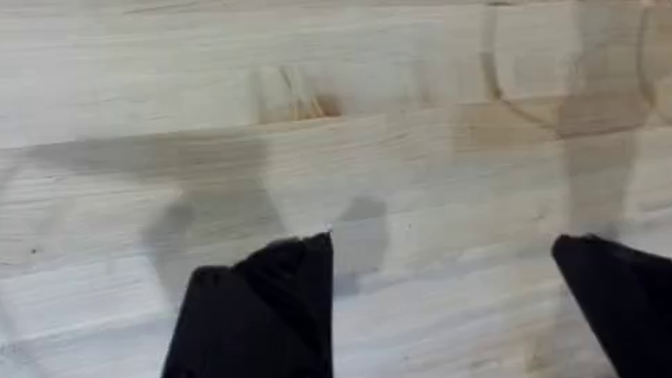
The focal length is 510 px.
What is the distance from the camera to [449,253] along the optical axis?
477 millimetres

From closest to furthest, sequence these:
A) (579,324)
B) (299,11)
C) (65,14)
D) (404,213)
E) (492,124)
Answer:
(65,14) → (299,11) → (404,213) → (492,124) → (579,324)

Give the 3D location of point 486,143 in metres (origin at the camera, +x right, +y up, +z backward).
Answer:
(0.144, 0.043, -0.489)

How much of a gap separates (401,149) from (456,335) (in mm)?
185

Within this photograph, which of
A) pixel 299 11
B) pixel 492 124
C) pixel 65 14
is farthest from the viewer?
pixel 492 124

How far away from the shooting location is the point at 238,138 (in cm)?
41.2

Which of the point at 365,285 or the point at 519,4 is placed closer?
the point at 365,285

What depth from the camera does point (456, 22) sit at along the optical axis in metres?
0.48

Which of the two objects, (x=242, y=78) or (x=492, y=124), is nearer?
(x=242, y=78)

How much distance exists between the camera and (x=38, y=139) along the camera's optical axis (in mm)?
365

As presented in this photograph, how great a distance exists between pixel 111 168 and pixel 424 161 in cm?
26.5

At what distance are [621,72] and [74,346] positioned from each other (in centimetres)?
57.8

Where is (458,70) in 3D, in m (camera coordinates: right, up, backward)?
(0.115, 0.111, -0.479)

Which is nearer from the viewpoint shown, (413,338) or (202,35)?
(202,35)

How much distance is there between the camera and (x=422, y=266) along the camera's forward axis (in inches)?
18.41

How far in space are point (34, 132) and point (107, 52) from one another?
0.08m

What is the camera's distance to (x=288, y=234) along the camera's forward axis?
0.42 metres

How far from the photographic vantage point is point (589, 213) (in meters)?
0.53

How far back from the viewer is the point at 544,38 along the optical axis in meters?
0.51

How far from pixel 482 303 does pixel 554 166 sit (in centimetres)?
15.8

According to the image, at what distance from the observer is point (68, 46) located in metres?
0.37

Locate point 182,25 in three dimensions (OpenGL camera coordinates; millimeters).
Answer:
(-119, 127, -398)

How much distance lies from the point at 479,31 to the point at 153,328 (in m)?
0.39
